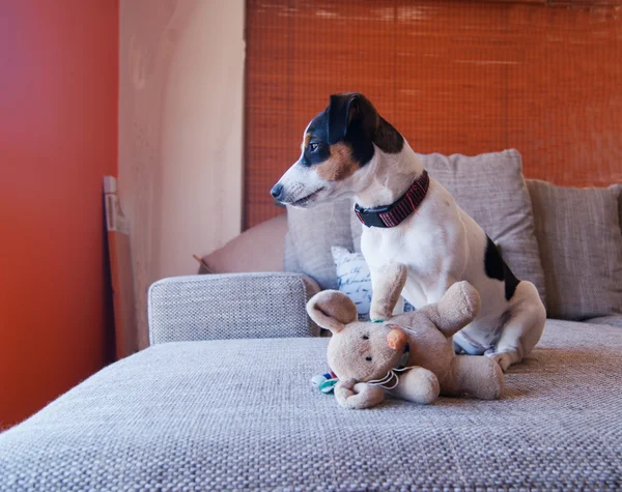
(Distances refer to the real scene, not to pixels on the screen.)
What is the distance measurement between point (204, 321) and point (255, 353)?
0.42 m

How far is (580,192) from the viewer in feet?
6.84

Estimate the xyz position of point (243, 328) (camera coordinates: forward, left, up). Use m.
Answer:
(1.57, 0.19, -0.23)

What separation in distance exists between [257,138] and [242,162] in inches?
5.6

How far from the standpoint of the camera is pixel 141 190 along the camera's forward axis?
2.61 meters

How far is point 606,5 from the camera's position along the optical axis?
286 cm

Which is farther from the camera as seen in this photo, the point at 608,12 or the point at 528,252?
the point at 608,12

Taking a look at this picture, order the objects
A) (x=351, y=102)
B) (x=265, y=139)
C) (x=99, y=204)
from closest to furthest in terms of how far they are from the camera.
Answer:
1. (x=351, y=102)
2. (x=99, y=204)
3. (x=265, y=139)

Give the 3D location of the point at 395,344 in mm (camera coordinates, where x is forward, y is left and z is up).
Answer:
(789, -118, -138)

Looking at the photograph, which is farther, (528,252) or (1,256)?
(528,252)

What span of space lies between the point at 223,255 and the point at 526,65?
1787mm

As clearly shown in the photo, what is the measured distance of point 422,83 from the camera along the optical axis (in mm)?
2791

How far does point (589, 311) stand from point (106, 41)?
2162 millimetres

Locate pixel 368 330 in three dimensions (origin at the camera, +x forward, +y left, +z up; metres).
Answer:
(0.83, -0.08, -0.13)

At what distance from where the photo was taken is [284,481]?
55 cm

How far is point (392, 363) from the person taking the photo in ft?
2.63

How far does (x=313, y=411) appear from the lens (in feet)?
2.46

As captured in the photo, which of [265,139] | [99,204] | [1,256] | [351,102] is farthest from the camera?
[265,139]

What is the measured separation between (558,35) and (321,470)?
290cm

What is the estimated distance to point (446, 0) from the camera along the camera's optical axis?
281cm

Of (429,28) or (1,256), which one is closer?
(1,256)

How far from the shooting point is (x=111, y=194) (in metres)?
2.32

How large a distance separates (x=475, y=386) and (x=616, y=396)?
220 mm
